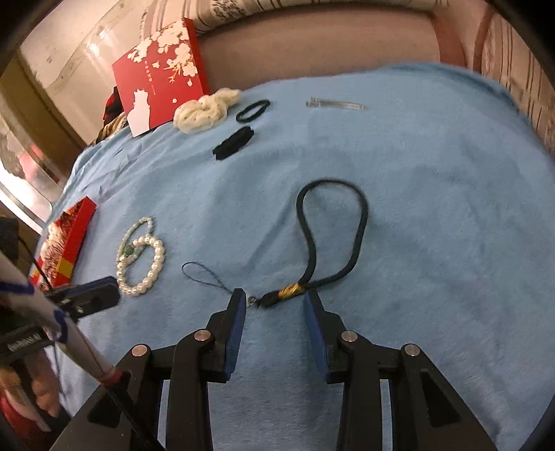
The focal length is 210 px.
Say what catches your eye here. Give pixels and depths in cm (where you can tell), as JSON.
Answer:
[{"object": "clear hair clip", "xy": [335, 104]}, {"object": "red flowered box lid", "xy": [163, 69]}, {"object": "cream scrunchie", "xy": [204, 111], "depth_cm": 29.2}, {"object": "small bead charm", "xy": [329, 239], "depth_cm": 14.7}]

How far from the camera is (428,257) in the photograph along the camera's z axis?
0.117 metres

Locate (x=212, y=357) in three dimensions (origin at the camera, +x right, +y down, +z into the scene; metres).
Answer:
(-0.023, 0.044, 0.069)

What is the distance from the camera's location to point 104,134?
52.1cm

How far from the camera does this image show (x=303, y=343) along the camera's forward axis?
118 mm

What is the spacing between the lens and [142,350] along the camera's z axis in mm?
63

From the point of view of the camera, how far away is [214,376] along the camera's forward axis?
0.064 m

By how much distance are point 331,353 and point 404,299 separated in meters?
0.073

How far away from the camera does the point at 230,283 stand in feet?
0.502

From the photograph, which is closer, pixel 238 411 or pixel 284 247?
pixel 238 411

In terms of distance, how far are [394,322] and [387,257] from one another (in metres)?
0.043

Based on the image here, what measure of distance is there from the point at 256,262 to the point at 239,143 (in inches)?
5.42

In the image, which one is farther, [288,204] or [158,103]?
[158,103]

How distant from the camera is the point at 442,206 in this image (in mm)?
128

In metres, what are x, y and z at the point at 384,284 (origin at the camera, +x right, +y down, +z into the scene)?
(0.070, 0.029, 0.120)

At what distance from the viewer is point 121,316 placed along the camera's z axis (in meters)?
0.165

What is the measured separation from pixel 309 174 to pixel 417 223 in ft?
0.329

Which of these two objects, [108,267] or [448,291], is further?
[108,267]
